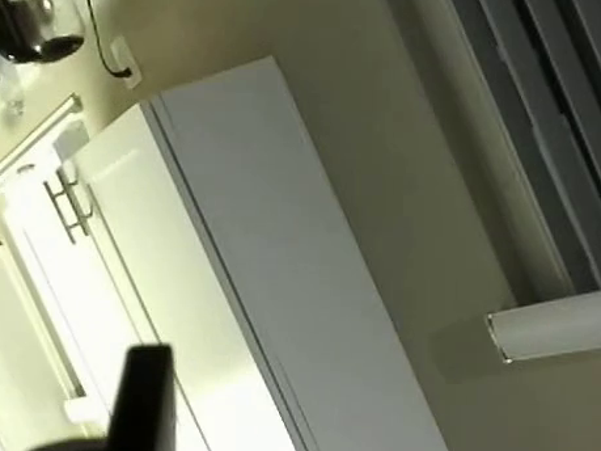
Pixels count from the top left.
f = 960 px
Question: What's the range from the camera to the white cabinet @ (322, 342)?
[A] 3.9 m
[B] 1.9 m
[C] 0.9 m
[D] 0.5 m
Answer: [B] 1.9 m

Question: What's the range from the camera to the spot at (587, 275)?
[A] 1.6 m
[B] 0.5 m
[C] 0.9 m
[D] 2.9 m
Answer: [A] 1.6 m

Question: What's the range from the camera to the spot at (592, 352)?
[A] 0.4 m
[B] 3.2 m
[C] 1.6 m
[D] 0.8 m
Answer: [C] 1.6 m

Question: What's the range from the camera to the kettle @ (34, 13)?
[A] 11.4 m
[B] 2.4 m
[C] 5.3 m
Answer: [B] 2.4 m

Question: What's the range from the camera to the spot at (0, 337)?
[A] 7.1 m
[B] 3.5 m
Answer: [B] 3.5 m

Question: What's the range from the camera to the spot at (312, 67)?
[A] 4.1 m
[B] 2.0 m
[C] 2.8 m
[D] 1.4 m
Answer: [B] 2.0 m

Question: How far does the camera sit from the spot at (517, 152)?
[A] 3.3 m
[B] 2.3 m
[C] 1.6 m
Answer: [C] 1.6 m

